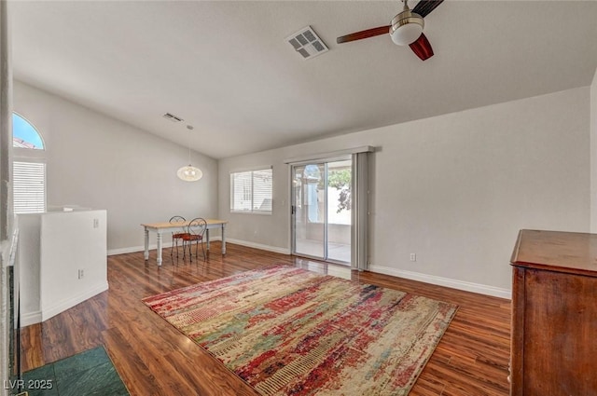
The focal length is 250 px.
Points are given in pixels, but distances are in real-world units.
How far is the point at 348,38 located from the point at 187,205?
652 centimetres

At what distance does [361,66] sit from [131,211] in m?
6.10

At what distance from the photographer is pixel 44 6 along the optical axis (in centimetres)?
287

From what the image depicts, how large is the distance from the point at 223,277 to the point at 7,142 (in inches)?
135

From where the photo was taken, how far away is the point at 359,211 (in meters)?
4.55

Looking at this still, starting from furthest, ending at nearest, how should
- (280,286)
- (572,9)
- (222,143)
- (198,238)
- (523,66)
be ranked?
(222,143)
(198,238)
(280,286)
(523,66)
(572,9)

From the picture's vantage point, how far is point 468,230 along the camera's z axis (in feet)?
11.7

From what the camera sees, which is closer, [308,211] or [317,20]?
[317,20]

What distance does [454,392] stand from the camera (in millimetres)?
1742

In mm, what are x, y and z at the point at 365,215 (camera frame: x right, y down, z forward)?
(1199, 319, 4562)

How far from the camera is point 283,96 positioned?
12.8 feet

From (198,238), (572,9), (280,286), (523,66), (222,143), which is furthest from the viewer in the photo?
(222,143)

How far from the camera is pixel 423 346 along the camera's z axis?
2260 mm

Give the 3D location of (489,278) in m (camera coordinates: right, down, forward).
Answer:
(2.56, 1.08, 3.41)

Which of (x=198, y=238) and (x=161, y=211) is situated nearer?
(x=198, y=238)

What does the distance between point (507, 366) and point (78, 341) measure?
3718mm

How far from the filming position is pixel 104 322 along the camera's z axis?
2.71 meters

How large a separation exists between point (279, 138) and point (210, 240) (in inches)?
161

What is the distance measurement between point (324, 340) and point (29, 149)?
6.48 meters

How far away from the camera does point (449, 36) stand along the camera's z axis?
95.6 inches

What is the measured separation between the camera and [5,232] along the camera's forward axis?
43.0 inches

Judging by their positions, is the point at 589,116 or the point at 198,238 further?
the point at 198,238

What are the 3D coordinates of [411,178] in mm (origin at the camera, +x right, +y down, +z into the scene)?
(1821, -315, 4078)
